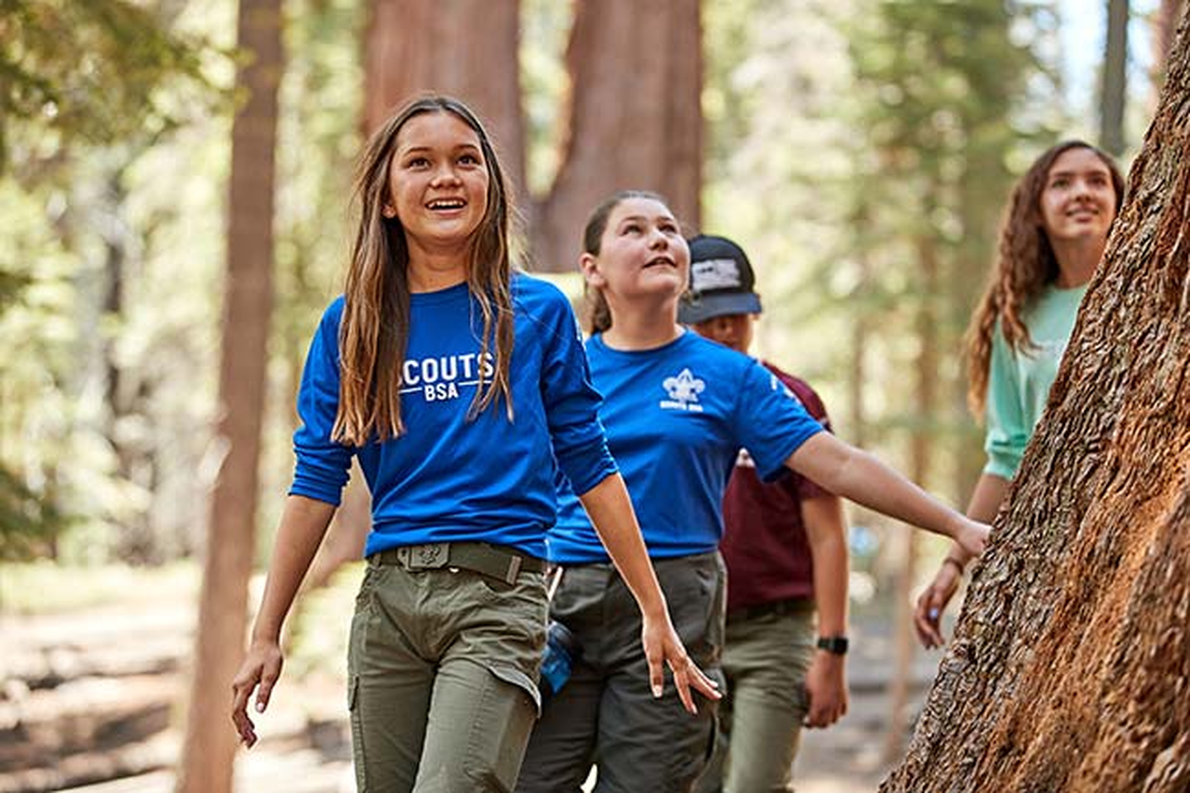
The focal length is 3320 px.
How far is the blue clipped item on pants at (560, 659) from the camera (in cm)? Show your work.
Edges: (559, 622), (545, 698)
Real size ≈ 20.4 cm
Size in the image = sqrt((559 - 545)^2 + (698 - 622)^2) = 77 px
Distance from the camera = focal length * real size / size in the image = 3320 * 20.4 / 77 = 879.6 cm
